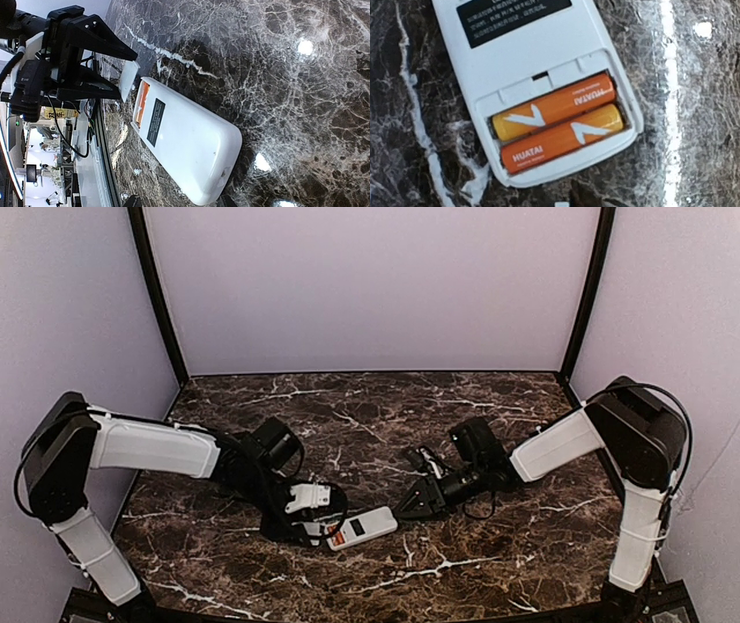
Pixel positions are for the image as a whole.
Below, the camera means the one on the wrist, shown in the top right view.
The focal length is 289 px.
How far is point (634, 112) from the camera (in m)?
0.095
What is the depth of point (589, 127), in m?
0.095
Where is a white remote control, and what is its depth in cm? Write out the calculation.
Location: (515, 23)
Opposite edges: (450, 56), (593, 1)
Apparent span = √((593 − 450)² + (56 − 1)²) = 153 px
Physical span ≈ 5.2 cm
Distance = focal length × physical span ÷ apparent span = 289 × 5.2 ÷ 153 = 9.8 cm
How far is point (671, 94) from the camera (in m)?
0.110
